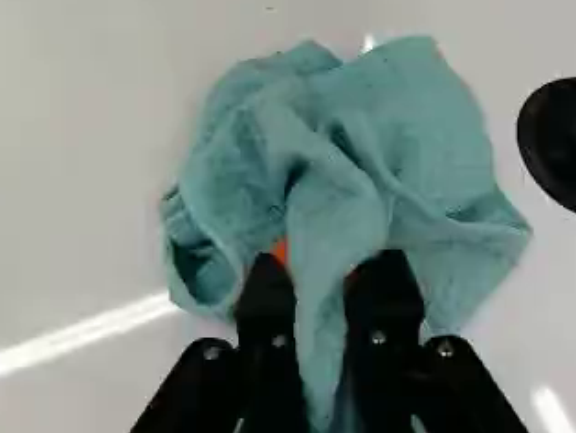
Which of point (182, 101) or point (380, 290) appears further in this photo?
point (182, 101)

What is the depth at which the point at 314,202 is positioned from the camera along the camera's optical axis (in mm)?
148

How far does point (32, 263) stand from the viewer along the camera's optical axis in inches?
8.70

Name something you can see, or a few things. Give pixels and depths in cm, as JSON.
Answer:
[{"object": "table", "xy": [2, 74], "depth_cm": 25.5}]

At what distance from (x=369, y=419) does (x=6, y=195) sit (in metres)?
0.21

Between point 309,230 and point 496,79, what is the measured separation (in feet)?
0.57

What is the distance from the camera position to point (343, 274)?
13.6 cm

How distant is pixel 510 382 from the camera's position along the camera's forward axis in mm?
194

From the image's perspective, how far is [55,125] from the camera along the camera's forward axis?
244 millimetres

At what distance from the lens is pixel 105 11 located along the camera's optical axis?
267mm

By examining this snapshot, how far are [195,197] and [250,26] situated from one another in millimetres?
138

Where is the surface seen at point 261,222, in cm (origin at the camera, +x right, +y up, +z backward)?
(-1.0, -0.2, -17.6)

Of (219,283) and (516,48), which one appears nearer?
(219,283)

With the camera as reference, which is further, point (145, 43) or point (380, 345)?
point (145, 43)

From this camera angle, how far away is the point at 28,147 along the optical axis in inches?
9.46

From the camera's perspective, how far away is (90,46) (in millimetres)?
260

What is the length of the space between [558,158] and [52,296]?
0.26m

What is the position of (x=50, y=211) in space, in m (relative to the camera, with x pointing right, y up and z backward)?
(-0.116, 0.003, -0.229)
